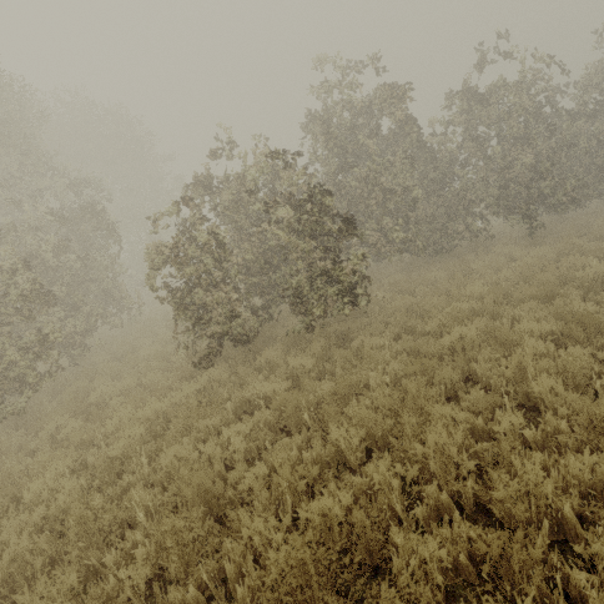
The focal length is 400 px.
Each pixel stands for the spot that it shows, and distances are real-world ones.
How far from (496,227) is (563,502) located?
630 inches

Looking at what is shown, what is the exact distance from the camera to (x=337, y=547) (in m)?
3.41

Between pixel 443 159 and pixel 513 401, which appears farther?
pixel 443 159

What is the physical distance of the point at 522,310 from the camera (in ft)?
26.4

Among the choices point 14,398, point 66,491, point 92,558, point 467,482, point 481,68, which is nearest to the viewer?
point 467,482

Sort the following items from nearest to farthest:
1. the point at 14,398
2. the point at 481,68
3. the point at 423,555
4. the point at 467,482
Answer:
the point at 423,555
the point at 467,482
the point at 14,398
the point at 481,68

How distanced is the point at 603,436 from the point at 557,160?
12.4 m

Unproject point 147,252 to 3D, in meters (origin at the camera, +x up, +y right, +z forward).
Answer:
(1.14, -3.44, 8.92)

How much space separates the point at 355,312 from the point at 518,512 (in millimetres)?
6905

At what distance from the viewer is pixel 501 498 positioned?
375 centimetres

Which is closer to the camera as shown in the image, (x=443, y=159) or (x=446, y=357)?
(x=446, y=357)

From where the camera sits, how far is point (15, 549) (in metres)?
4.99

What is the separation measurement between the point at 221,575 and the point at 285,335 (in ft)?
19.6

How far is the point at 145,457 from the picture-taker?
653 centimetres

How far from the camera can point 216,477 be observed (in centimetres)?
544

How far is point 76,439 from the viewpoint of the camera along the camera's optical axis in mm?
7139

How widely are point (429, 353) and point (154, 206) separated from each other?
31278 mm

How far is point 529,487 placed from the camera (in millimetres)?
3627

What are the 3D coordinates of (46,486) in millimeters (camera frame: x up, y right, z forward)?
(-2617, -3675, 6086)

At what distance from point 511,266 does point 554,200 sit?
4.24 meters

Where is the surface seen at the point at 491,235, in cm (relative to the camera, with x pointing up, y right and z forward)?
(241, 669, 1386)

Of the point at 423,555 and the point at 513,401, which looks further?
the point at 513,401

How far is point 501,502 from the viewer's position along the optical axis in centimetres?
386
